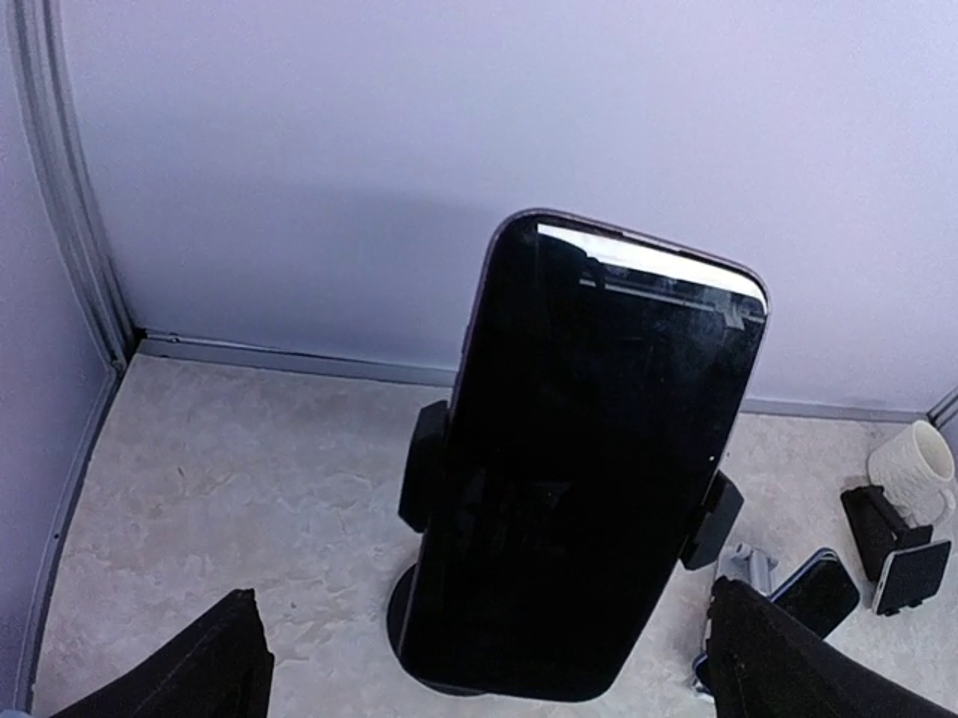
**Camera view: the phone at pixel (614, 340) left or right of the gripper? Reply in plain English.**
In the photo, the phone at pixel (614, 340) is found to the right of the gripper.

**I need the approach-axis distance from the fingertips to the phone at pixel (614, 340). No need to be exact. Reply in plain English.**
The approach-axis offset between the TCP and the phone at pixel (614, 340) is 0.04 m.

**For the phone at pixel (614, 340), give the up-or-down offset from the gripper's boresight in the wrist image. No need to be exact. Reply in plain English.**
The TCP, moving up or down in the tool frame to center on the phone at pixel (614, 340), needs to go 0.04 m up.

